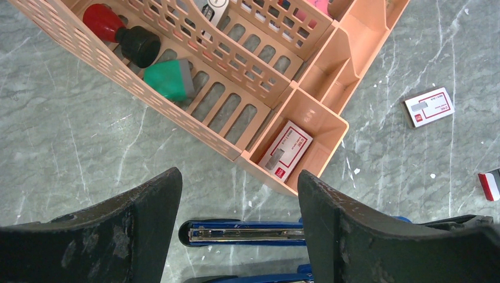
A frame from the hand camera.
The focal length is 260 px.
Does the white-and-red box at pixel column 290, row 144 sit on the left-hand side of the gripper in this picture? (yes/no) no
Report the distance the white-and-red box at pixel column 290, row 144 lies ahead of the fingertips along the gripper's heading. 10.9 centimetres
